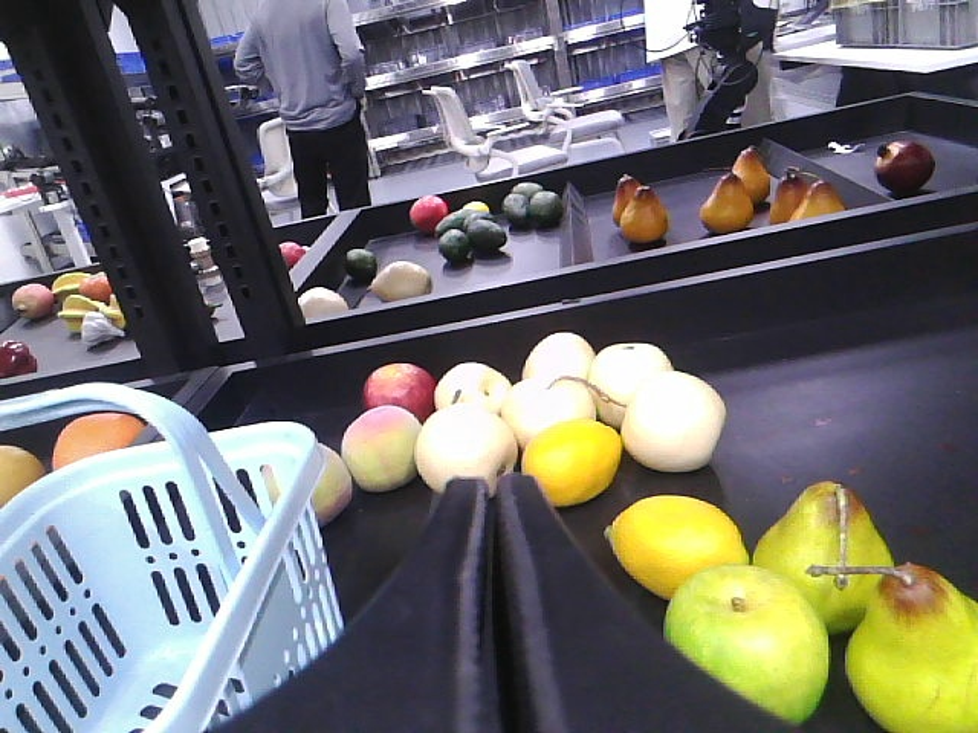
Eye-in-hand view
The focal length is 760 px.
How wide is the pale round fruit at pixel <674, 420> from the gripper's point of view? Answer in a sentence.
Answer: The width of the pale round fruit at pixel <674, 420> is 72 mm.
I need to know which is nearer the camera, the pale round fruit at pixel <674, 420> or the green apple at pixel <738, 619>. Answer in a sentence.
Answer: Between the pale round fruit at pixel <674, 420> and the green apple at pixel <738, 619>, the one closer to the camera is the green apple.
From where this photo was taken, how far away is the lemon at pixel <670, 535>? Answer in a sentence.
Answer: In this image, the depth of the lemon at pixel <670, 535> is roughly 466 mm.
